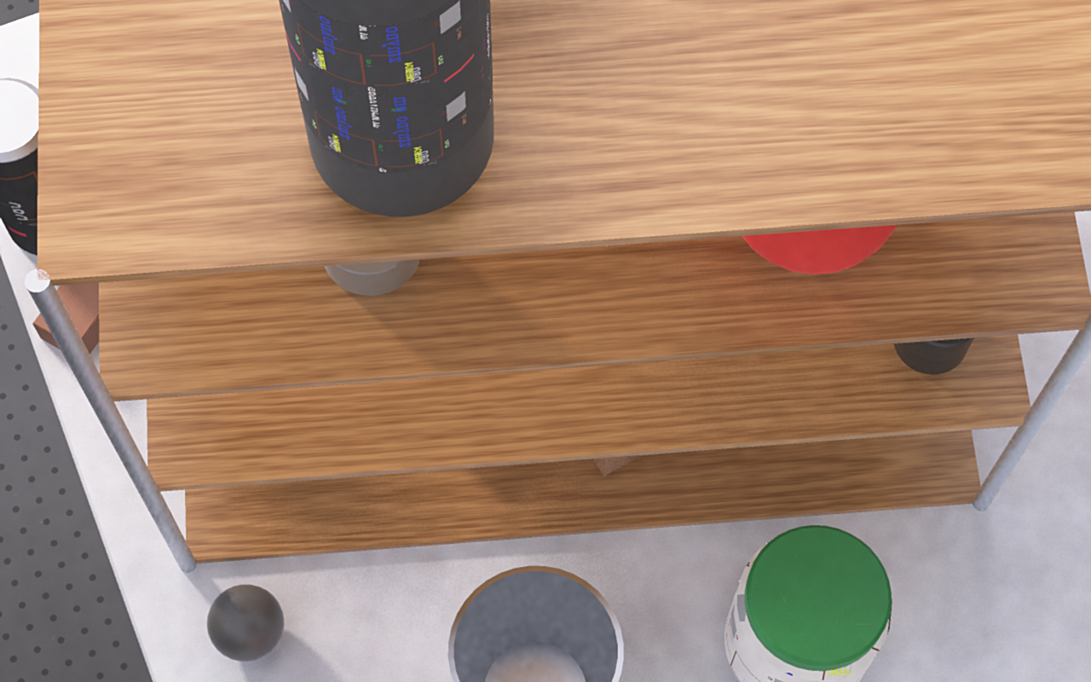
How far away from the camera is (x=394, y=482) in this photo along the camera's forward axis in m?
1.237

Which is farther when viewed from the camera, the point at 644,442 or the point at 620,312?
the point at 644,442

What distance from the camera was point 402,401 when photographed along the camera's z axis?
3.654ft

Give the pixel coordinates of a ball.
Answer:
(245, 622)

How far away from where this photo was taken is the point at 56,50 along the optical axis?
2.911 ft

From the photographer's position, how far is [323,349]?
981 millimetres

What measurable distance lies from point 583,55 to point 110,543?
1.612 feet

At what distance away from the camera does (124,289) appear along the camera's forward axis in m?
0.992

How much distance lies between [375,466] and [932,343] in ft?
0.956

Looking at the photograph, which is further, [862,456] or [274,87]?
[862,456]

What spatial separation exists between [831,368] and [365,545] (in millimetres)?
291

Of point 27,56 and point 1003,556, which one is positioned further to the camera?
point 27,56

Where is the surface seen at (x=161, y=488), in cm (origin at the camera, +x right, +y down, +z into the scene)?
(-19.7, 7.5, 109.5)

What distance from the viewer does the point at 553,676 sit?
119.7cm

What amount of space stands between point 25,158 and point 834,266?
1.561 feet

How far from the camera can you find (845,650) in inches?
43.36

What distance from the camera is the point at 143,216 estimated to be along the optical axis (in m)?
0.859

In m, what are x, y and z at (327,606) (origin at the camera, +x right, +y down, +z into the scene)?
(-0.124, 0.151, 1.215)
